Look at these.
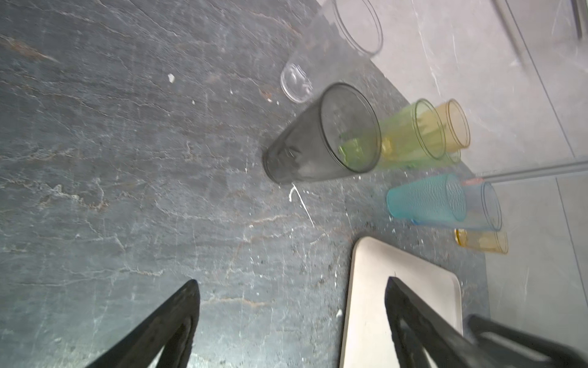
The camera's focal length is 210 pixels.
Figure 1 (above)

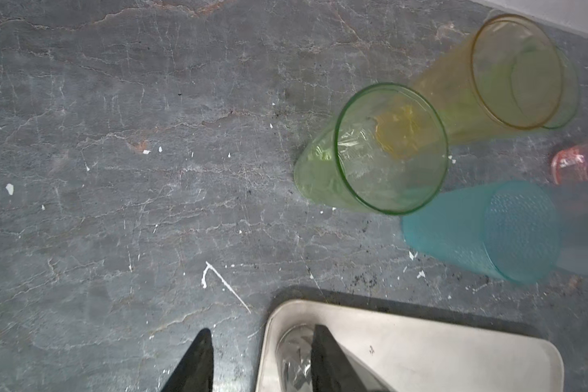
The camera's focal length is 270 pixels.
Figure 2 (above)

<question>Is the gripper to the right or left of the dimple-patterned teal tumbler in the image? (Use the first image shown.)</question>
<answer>Left.</answer>
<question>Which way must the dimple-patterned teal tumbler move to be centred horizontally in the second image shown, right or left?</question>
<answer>Left.</answer>
